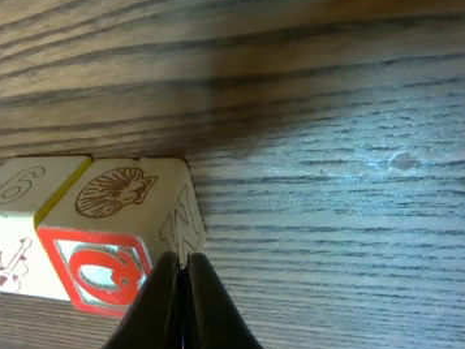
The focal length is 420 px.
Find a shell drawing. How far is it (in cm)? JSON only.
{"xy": [120, 188], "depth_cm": 10.8}
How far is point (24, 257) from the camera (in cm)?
11.0
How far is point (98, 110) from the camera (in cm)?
11.6
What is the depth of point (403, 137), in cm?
9.2
